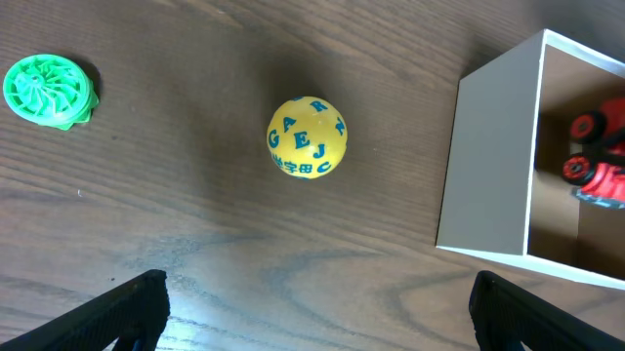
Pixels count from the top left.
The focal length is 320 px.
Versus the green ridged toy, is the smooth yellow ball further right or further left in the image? right
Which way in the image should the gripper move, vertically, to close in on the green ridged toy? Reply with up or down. up
